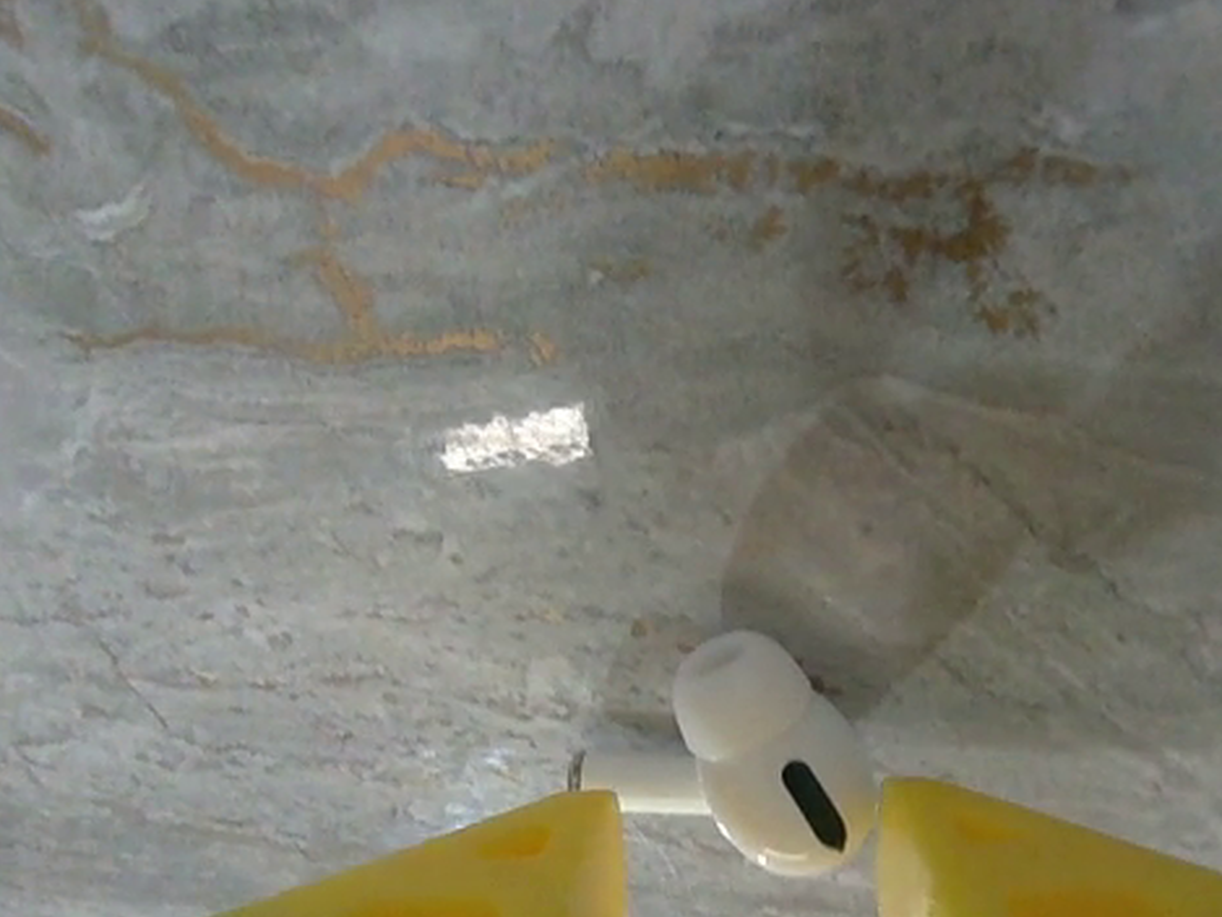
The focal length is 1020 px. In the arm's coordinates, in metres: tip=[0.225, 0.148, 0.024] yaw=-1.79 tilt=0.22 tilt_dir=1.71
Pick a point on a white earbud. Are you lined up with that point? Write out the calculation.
White earbud: pixel (780, 775)
Spot straight below the gripper: (753, 831)
Offset right in the picture: about 0.002 m
Offset up in the picture: about 0.006 m
Picture right, in the arm's axes = (cos(yaw), sin(yaw)) = (cos(-1.79), sin(-1.79)) = (-0.217, -0.976)
Picture up, in the arm's axes = (-sin(yaw), cos(yaw)) = (0.976, -0.217)
Move = offset right * picture right + offset up * picture up = 0.002 * (-0.217, -0.976) + 0.006 * (0.976, -0.217) = (0.005, -0.003) m
New position = tip + move = (0.225, 0.148) + (0.005, -0.003) = (0.230, 0.145) m
Distance to move = sqrt(0.005^2 + (-0.003)^2) = 0.006 m
Lined up (within 0.02 m)? 0.006 < 0.02, so yes
